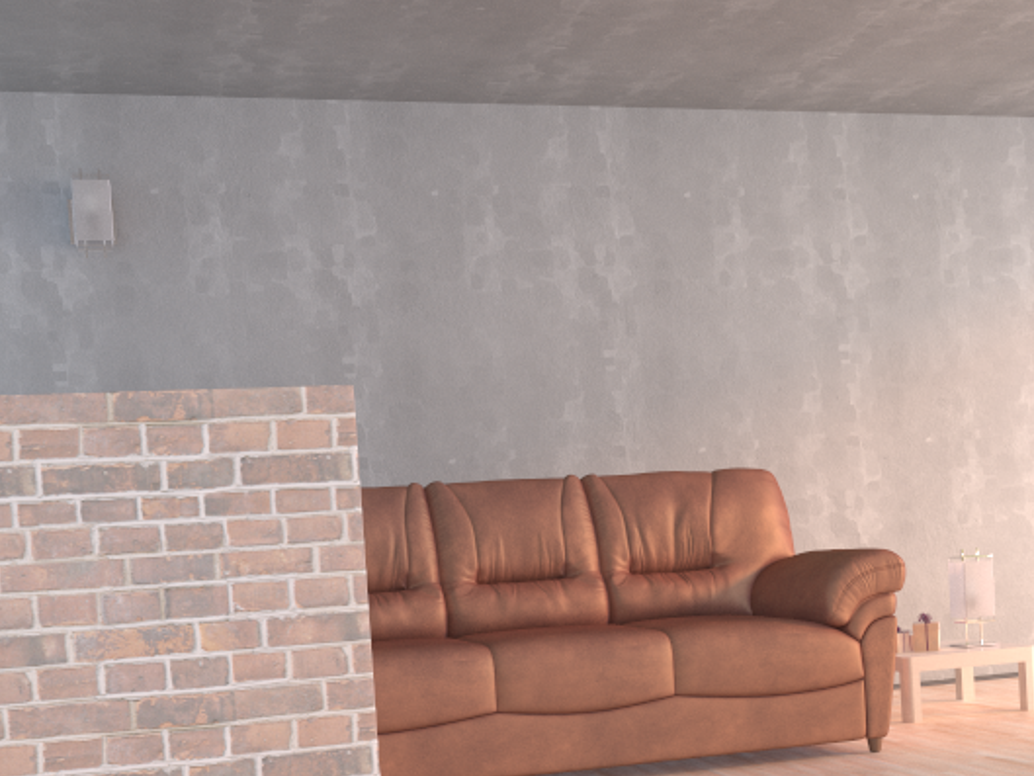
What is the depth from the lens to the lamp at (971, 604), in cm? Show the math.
Opposite edges: (975, 554), (979, 645)
Real size parallel to the image plane ≈ 34.5 cm
Size in pixels = sqrt((979 - 975)^2 + (645 - 554)^2) = 91 px
Focal length ≈ 1730 px
Depth = focal length * real size / size in pixels = 1730 * 34.5 / 91 = 655.9 cm
